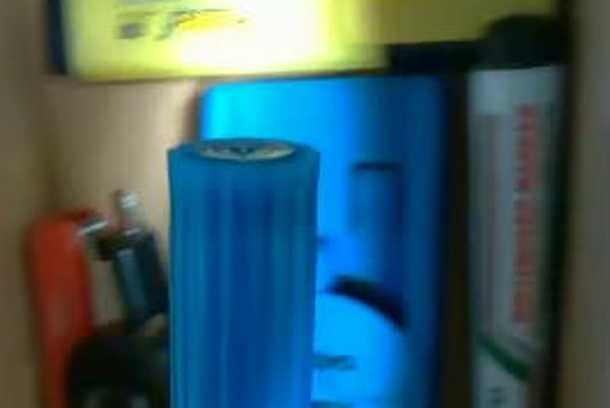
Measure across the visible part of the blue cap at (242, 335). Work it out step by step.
Real size: about 1.4 cm
Edge pixels: (171, 335), (311, 335)
Size in pixels = 311 - 171 = 140 px
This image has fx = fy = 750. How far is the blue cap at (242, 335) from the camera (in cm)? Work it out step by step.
Depth = focal length * real size / size in pixels = 750 * 1.4 / 140 = 7.5 cm
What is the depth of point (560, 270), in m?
0.148
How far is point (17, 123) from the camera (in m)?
0.199
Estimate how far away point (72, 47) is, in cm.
18.1
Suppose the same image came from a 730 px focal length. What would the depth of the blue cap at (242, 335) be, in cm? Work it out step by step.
Depth = focal length * real size / size in pixels = 730 * 1.4 / 140 = 7.3 cm
